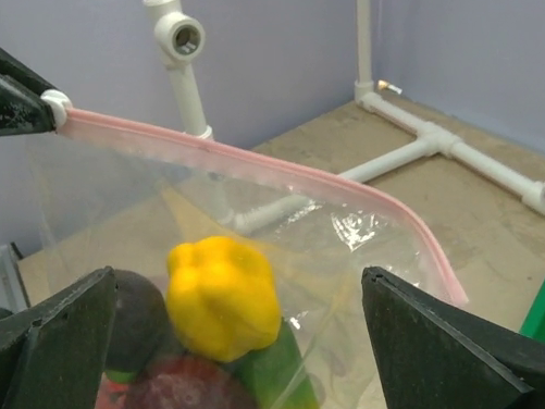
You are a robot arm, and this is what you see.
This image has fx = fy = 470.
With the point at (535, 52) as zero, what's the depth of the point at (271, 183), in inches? -16.6 inches, approximately.
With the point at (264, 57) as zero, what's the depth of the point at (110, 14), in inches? -6.4 inches, approximately.
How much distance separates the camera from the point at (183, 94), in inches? Somewhere near 18.9 inches.
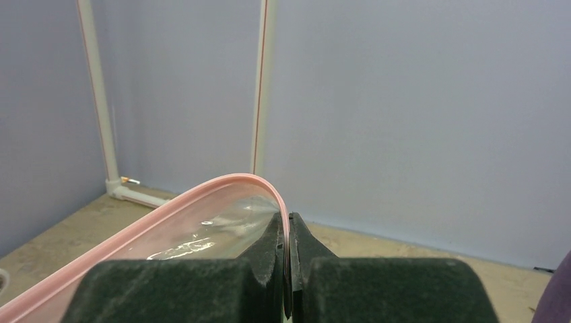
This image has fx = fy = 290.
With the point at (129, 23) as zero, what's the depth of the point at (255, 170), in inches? -3.8 inches, approximately.
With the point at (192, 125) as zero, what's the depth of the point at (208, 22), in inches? -3.9 inches, approximately.
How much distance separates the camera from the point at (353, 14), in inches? Somewhere near 23.1 inches.
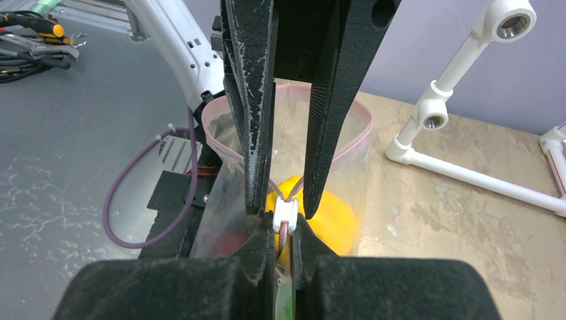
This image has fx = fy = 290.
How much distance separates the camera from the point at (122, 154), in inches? Somewhere near 18.0 inches.
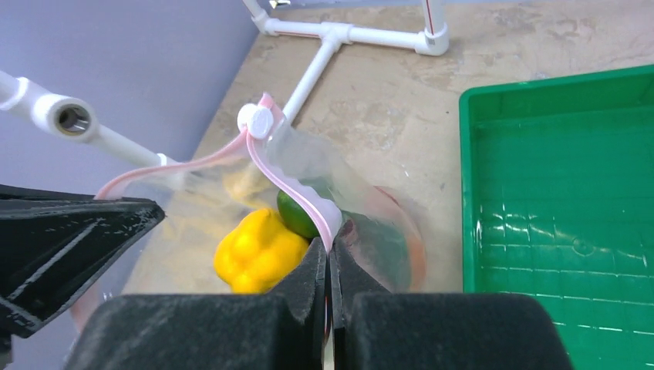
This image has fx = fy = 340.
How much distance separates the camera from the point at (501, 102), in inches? Somewhere near 16.5 inches.
